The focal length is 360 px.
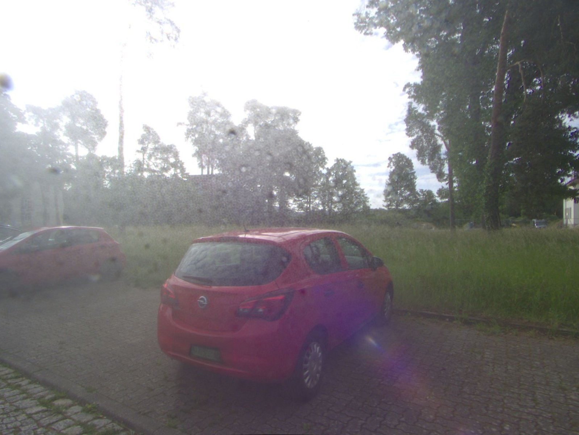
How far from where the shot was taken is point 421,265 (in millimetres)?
7273

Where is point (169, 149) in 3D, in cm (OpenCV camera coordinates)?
(-2498, -1346, 7297)

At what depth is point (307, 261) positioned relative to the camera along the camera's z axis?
134 inches

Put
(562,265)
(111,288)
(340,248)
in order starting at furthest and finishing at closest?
1. (111,288)
2. (562,265)
3. (340,248)

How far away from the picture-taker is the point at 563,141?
16.9 m

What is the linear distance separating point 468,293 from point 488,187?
18.8 m

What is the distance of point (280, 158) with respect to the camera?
5464cm

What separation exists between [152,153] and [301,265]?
7734 cm

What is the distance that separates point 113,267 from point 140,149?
2823 inches

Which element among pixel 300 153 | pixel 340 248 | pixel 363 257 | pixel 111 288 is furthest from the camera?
pixel 300 153

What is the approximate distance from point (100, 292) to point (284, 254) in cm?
642

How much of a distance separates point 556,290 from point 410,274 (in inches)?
85.5

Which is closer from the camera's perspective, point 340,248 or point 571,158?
point 340,248

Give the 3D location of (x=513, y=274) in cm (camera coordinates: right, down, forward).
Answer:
(382, 94, 625)

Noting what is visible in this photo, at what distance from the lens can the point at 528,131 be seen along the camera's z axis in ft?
55.3

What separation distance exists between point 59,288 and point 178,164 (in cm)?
6489

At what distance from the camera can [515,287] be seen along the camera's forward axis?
5744 millimetres

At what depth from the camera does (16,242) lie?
299 inches

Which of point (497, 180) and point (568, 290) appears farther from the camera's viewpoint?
point (497, 180)

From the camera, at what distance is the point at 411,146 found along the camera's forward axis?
148ft

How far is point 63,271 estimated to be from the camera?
331 inches

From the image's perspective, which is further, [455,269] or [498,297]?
[455,269]

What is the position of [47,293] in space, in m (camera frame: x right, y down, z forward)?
(-5.46, 1.65, 7.72)
